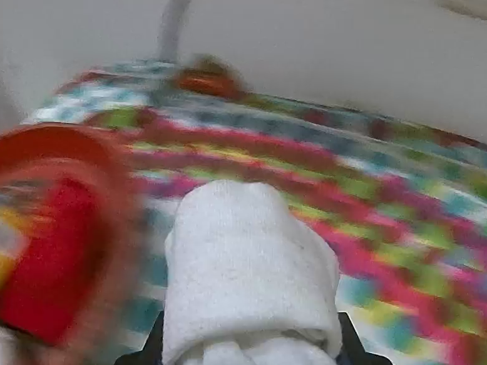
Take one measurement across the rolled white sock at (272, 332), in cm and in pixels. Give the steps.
Actual span ~ 4.5 cm
Endpoints: (162, 339), (341, 329)
Span in the image = sqrt((341 - 162)**2 + (339 - 329)**2) = 179 px
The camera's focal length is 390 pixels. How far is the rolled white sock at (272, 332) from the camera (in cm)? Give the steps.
Distance from the camera = focal length * actual span / span in the image = 390 * 4.5 / 179 = 9.8 cm
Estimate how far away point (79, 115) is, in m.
0.36
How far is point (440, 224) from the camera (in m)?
0.24
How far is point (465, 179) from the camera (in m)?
0.26
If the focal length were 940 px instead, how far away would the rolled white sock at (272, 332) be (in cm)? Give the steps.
Distance from the camera = focal length * actual span / span in the image = 940 * 4.5 / 179 = 23.6 cm
